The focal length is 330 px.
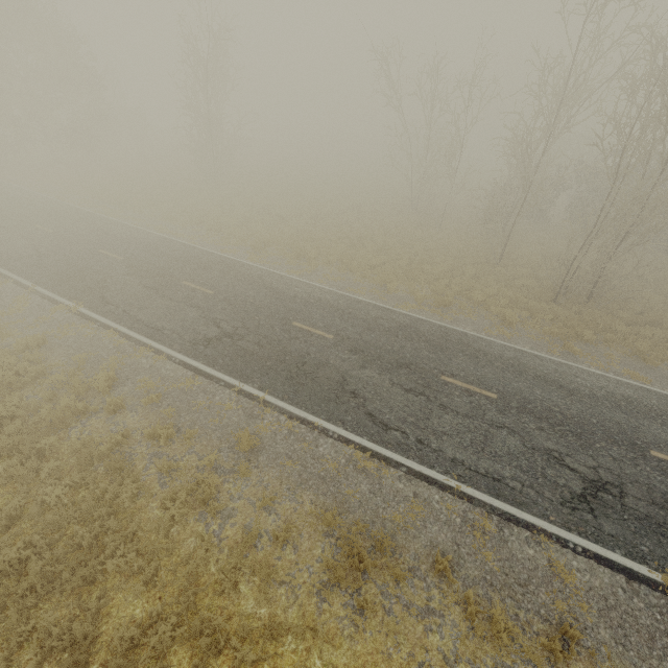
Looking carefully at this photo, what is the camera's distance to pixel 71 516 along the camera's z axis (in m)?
6.93

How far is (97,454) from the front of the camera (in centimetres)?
811

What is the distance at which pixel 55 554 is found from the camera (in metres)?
6.43

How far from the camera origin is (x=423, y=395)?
1043 cm

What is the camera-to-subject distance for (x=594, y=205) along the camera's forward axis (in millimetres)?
26016

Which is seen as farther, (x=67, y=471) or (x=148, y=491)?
(x=67, y=471)

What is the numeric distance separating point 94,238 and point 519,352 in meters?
21.7

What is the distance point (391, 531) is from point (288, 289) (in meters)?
10.8

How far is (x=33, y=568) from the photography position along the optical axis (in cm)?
592

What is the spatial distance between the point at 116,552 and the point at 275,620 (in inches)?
135

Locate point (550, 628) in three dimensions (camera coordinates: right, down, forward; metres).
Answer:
(3.98, 5.41, 6.13)

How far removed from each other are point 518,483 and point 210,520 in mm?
7307

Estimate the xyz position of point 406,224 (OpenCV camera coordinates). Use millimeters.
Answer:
(5440, -8179, 25047)

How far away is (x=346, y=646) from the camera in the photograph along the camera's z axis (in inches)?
228

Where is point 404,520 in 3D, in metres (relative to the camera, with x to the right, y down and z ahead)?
(1.59, 4.19, 7.52)

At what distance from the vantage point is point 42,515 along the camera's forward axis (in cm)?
714

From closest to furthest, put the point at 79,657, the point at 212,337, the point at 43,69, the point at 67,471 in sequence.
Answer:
the point at 79,657
the point at 67,471
the point at 212,337
the point at 43,69

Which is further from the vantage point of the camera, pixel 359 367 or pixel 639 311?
pixel 639 311

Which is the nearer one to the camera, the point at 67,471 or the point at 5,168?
the point at 67,471

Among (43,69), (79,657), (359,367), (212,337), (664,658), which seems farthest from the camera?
(43,69)

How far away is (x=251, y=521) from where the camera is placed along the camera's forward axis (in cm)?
723

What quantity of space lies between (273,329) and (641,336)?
1633 cm
